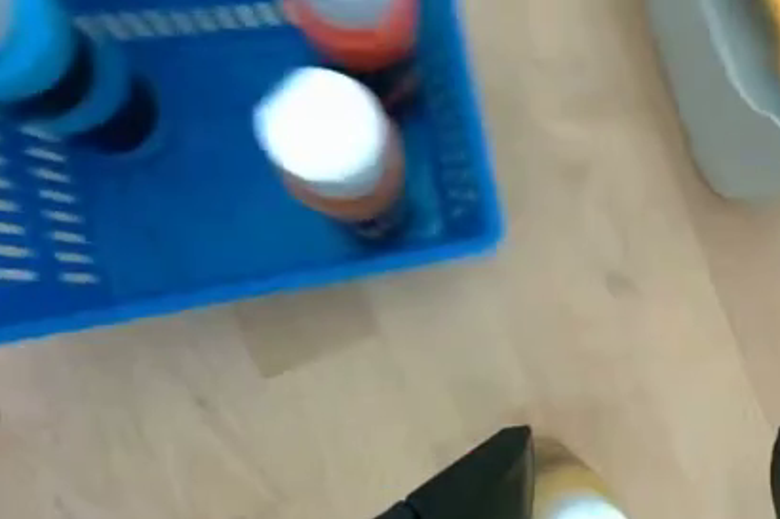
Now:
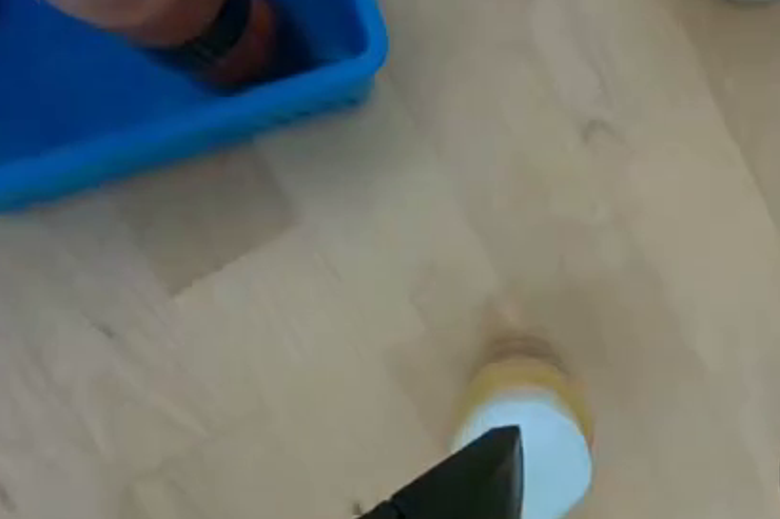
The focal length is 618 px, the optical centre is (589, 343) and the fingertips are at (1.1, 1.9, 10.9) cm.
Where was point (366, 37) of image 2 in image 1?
[484, 227]
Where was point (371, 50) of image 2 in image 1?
[486, 236]
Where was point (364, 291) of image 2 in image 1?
[421, 395]
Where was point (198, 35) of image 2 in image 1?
[374, 217]
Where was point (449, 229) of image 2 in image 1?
[497, 351]
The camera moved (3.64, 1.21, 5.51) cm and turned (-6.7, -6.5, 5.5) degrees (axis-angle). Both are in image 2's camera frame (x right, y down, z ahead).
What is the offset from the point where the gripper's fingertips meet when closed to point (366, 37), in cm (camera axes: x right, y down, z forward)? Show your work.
Match in image 1: (484, 227)
Lens distortion: small
With the camera's turn undone = (484, 227) rotated by (6.7, 6.5, -5.5) degrees = (539, 160)
Shift in x = 539 - 366 = 173 px
Pixels from centre = 539 - 589 = -50 px
Depth = (focal length * move right - pixels from centre * move ahead) / shift = (618 * 3.64 - (-50) * 5.51) / 173 = (2249.52 - (-275.5)) / 173 = 2525.02 / 173 = 14.6 cm
Right of the camera = (x - centre x) * depth / focal length = (366 - 589) * 14.6 / 618 = -5.3 cm
Down from the camera = (y - centre y) * depth / focal length = (37 - 343) * 14.6 / 618 = -7.2 cm
From the fingertips = (right, down, depth) - fingertips = (-5.3, -7.2, 14.6) - (1.1, 1.9, 10.9) = (-6.4, -9.1, 3.7) cm
Is that point where the fingertips would close? no
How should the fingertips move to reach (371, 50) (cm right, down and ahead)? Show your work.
Match in image 1: (486, 236)
Lens distortion: small
With the camera's turn undone = (486, 236) rotated by (6.7, 6.5, -5.5) degrees = (542, 169)
Shift in x = 542 - 371 = 171 px
Pixels from centre = 542 - 589 = -47 px
Depth = (focal length * move right - pixels from centre * move ahead) / shift = (618 * 3.64 - (-47) * 5.51) / 171 = (2249.52 - (-258.97)) / 171 = 2508.49 / 171 = 14.7 cm
Right of the camera = (x - centre x) * depth / focal length = (371 - 589) * 14.7 / 618 = -5.2 cm
Down from the camera = (y - centre y) * depth / focal length = (50 - 343) * 14.7 / 618 = -7.0 cm
From the fingertips = (right, down, depth) - fingertips = (-5.2, -7.0, 14.7) - (1.1, 1.9, 10.9) = (-6.3, -8.9, 3.8) cm
Is that point where the fingertips would close? no
